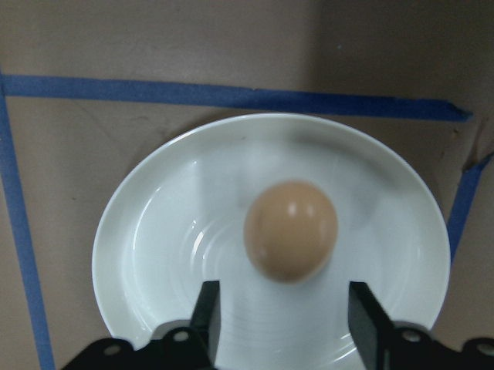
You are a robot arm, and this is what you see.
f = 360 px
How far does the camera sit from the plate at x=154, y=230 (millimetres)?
Around 192 millimetres.
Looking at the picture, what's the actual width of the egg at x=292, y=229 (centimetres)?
Around 5.0 centimetres.
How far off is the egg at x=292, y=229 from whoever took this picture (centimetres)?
Around 18.4 centimetres.
